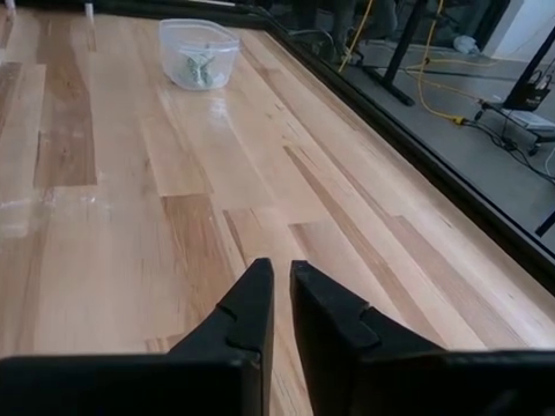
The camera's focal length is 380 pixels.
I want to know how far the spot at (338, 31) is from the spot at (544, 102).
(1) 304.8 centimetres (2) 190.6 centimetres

2

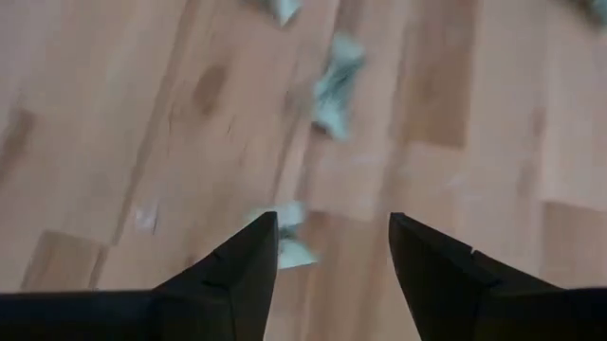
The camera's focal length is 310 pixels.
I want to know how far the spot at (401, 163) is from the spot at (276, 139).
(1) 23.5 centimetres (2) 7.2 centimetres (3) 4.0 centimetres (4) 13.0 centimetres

2

